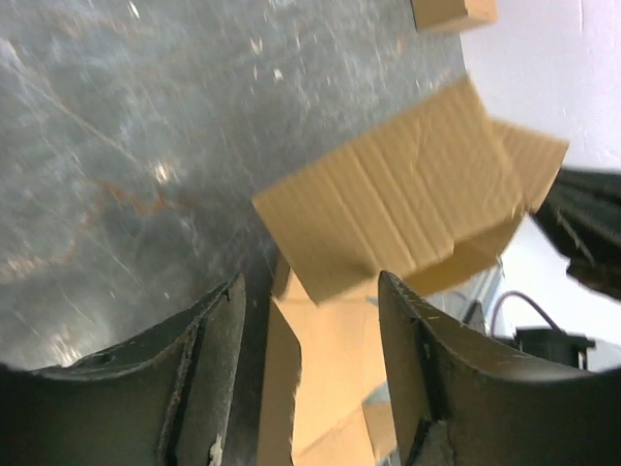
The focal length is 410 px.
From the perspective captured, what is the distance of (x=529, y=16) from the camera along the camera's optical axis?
622 millimetres

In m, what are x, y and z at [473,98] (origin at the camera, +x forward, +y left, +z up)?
(0.133, -0.054, 0.045)

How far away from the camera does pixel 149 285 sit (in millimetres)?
197

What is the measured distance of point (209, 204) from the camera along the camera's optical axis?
228 millimetres

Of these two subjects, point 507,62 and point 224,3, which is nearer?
point 224,3

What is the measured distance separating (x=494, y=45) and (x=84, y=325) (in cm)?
72.2

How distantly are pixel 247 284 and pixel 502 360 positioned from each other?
19.3 cm

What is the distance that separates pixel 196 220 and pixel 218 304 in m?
0.12

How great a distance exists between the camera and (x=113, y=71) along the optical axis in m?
0.19

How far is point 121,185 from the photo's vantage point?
0.19 m

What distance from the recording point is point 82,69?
176 mm

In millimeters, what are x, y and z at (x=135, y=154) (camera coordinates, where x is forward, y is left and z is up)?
(193, 84, 37)

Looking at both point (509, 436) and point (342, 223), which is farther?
point (342, 223)

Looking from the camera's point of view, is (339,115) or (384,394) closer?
(339,115)

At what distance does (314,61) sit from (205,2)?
10.5 cm

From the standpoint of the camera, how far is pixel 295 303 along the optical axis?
269 millimetres

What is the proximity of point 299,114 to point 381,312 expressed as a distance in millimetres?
198

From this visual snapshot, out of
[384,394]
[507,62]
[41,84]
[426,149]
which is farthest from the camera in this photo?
[507,62]

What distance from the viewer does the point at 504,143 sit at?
16.2cm

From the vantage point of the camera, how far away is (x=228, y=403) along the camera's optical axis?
121 millimetres

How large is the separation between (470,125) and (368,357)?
26.1 centimetres

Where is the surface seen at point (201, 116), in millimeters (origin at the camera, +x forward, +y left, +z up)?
(226, 61, 65)

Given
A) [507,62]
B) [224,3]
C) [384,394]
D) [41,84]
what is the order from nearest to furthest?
[41,84] → [224,3] → [384,394] → [507,62]
